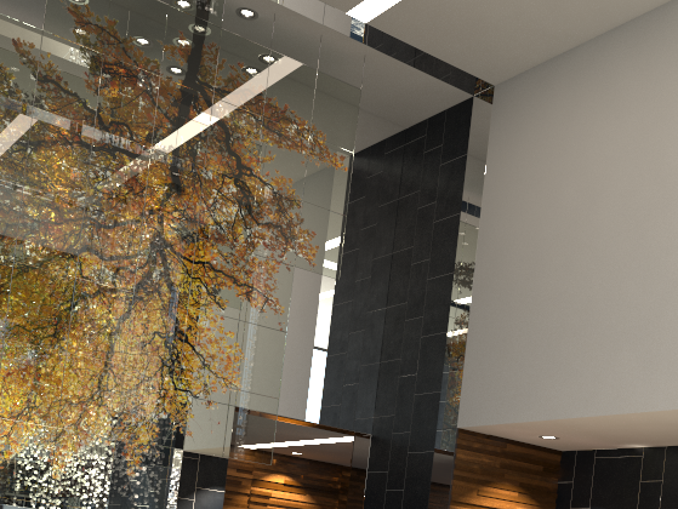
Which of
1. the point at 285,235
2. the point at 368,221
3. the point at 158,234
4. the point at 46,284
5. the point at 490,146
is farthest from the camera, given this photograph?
the point at 368,221

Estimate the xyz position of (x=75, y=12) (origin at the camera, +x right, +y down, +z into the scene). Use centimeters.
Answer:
(-192, -169, 859)

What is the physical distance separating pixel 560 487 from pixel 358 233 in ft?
10.5

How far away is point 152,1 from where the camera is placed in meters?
8.95

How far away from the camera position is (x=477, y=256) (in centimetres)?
970

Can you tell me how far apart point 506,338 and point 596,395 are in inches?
49.9

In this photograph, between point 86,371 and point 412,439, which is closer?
point 86,371

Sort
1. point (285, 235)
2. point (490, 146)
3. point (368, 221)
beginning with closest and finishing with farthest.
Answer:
point (285, 235)
point (490, 146)
point (368, 221)

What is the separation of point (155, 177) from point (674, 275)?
4.02m

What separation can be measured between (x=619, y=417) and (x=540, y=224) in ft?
6.45

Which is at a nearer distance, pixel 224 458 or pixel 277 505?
pixel 224 458

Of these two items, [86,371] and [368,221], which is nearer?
[86,371]

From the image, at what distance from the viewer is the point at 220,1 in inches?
365

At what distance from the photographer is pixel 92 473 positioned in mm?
7871

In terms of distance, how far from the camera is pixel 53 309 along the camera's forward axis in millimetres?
7993

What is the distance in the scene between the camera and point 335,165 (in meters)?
9.61

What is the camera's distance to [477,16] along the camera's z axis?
30.0ft

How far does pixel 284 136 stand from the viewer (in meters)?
9.37

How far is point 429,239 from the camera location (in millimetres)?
10423

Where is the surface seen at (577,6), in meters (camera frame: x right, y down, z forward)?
(1.86, -1.85, 8.79)

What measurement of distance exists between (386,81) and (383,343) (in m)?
2.41

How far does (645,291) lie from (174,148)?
3816mm

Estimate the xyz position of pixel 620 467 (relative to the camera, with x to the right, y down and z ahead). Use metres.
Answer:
(2.53, 1.85, 9.18)
